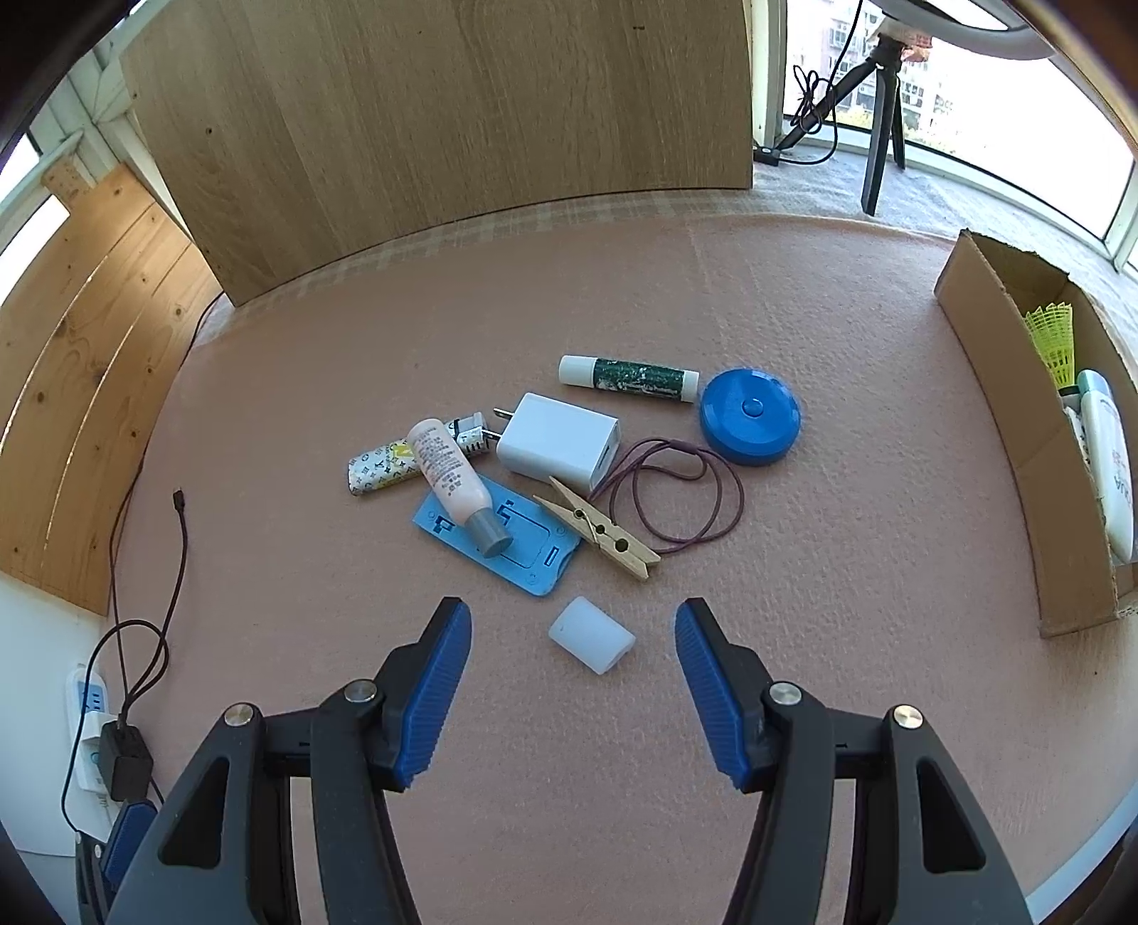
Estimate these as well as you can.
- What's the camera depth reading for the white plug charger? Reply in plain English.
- Depth: 19.2 centimeters.
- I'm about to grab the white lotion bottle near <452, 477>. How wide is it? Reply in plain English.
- The white lotion bottle near <452, 477>: about 2.0 centimeters.
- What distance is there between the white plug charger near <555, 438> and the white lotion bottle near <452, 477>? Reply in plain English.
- It's about 4.8 centimeters.
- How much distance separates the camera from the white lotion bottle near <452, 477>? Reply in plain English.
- About 18.8 centimeters.
